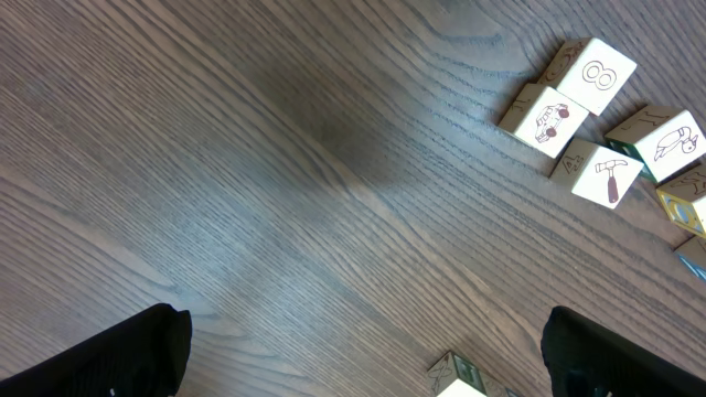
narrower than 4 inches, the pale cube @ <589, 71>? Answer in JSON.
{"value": true}
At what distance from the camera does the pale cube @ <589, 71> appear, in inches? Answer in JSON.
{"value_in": 7.4}
